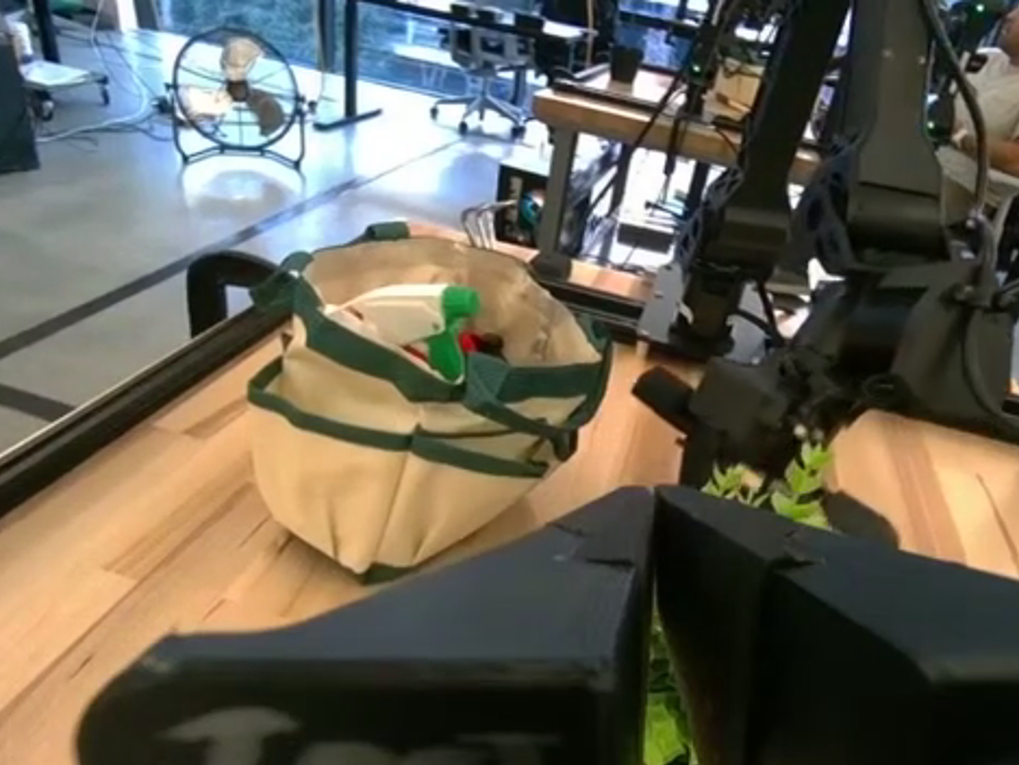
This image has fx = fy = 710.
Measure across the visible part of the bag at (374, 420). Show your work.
Real size: about 21.6 cm
Edge pixels: (286, 525), (510, 259)
Size in pixels = sqrt((510 - 286)^2 + (525 - 259)^2) = 348 px
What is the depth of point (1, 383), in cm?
185.5
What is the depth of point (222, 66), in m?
3.60
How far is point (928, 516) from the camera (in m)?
0.55
